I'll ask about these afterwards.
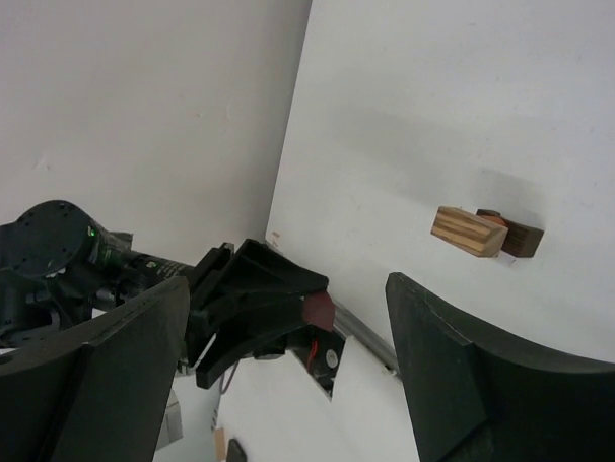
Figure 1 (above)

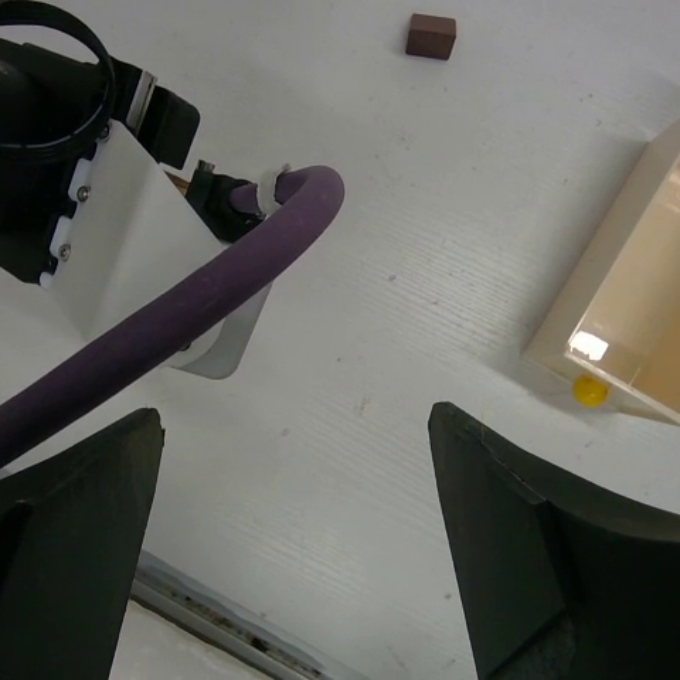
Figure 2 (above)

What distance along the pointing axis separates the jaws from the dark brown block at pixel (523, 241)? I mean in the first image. 15.2 cm from the fingertips.
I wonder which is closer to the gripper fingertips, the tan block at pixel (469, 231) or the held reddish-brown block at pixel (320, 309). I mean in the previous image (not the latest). The held reddish-brown block is nearest.
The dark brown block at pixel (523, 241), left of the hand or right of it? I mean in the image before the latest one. The answer is right.
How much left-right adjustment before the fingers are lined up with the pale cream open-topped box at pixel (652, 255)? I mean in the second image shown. About 22.2 cm right, I think.
